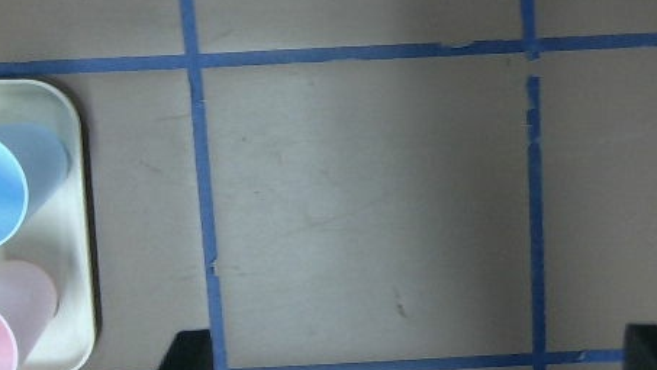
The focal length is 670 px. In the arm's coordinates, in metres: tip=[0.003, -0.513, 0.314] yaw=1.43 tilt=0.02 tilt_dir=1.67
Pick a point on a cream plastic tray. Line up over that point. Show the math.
Cream plastic tray: at (54, 241)
Going straight down, the gripper lands at: (372, 130)
Gap right in the image ≈ -0.234 m
Gap up in the image ≈ -0.075 m
Image right, in the arm's axes = (cos(yaw), sin(yaw)) = (cos(1.43), sin(1.43)) = (0.140, 0.990)
Image up, in the arm's axes = (-sin(yaw), cos(yaw)) = (-0.990, 0.140)
Move = gap right × image right + gap up × image up = -0.234 × (0.140, 0.990) + (-0.075) × (-0.990, 0.140) = (0.041, -0.242) m
New position = tip + move = (0.003, -0.513) + (0.041, -0.242) = (0.044, -0.755) m
Length of the move = √(0.041² + (-0.242)²) = 0.245 m
Already lined up (within 0.02 m)? 0.245 ≥ 0.02, so no
